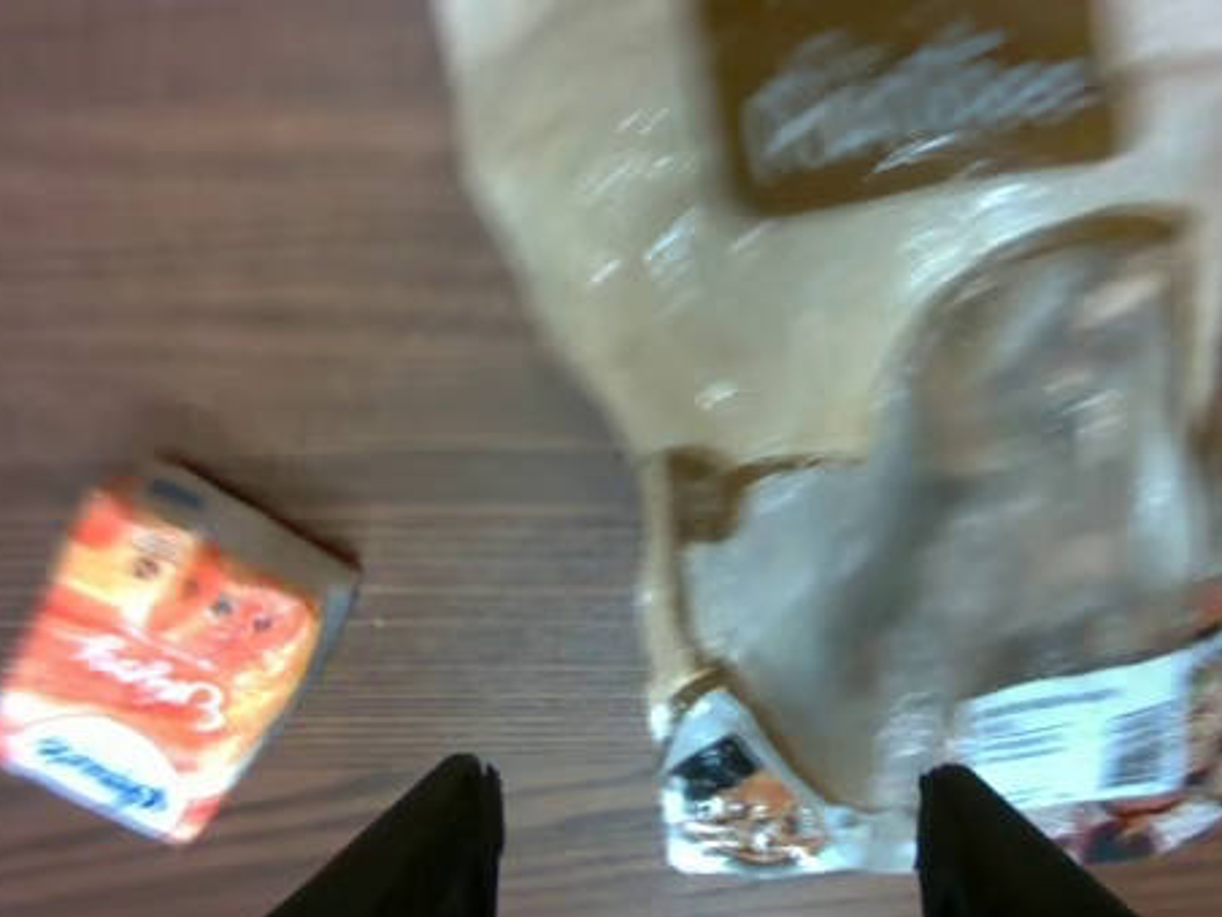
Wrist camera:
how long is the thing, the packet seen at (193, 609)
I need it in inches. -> 3.0
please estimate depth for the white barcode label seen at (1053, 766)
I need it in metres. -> 0.200
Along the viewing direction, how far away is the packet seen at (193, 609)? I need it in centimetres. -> 17.9
